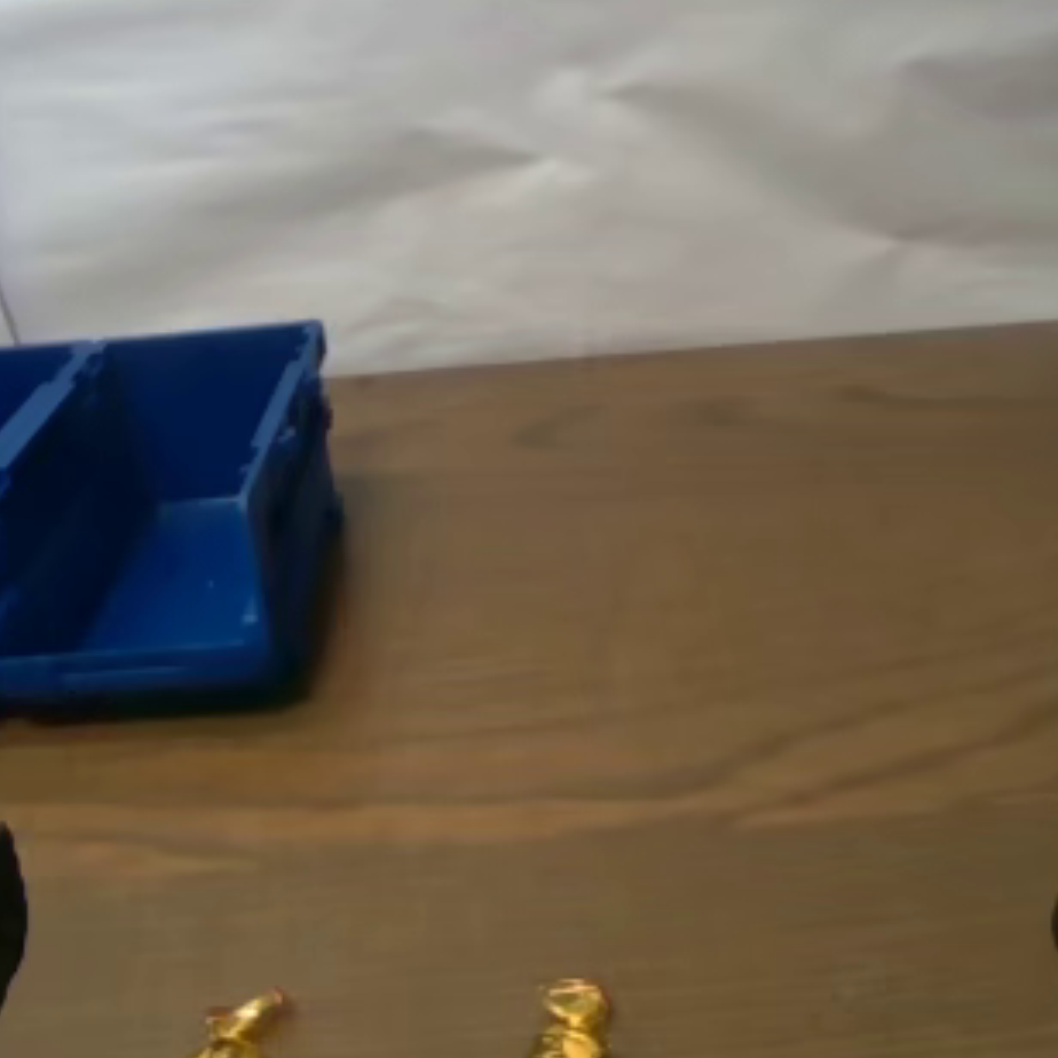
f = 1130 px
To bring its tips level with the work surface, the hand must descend 17.3 cm.
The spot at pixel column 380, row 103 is 14.8 cm above the work surface.
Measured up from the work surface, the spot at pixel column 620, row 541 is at 0.0 cm.
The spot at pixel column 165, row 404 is 5.2 cm above the work surface.
